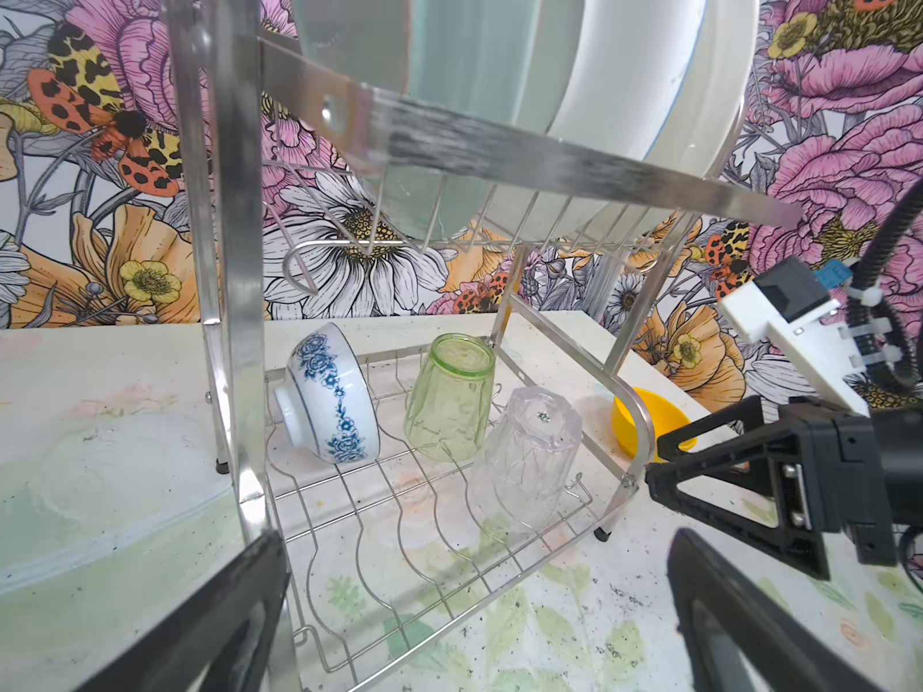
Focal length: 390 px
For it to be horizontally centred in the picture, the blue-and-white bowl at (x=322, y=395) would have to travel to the right.
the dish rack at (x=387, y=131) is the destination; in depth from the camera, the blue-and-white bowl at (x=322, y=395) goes closer
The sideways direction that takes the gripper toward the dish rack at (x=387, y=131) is left.
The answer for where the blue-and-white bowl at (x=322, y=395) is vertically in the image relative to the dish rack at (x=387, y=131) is down.
